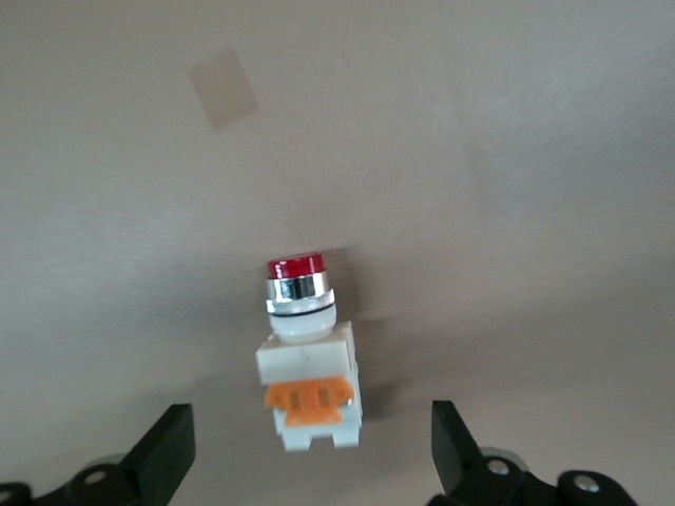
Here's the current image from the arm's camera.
| range to the spot at (349, 113) | 172 millimetres. |
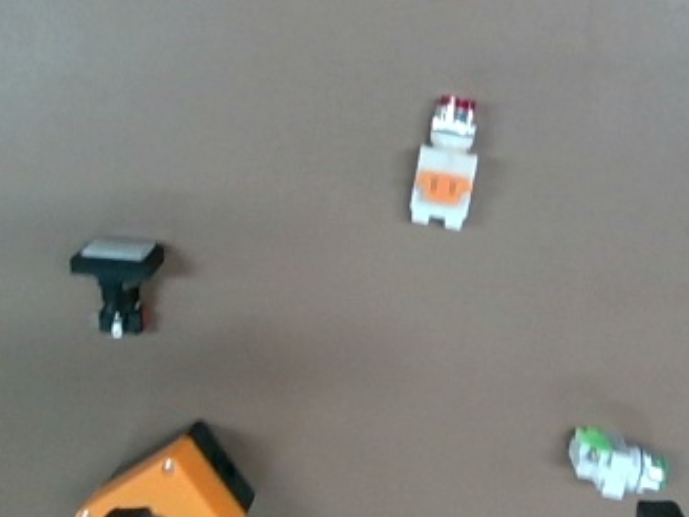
| range to the spot at (595, 85) | 511 millimetres. |
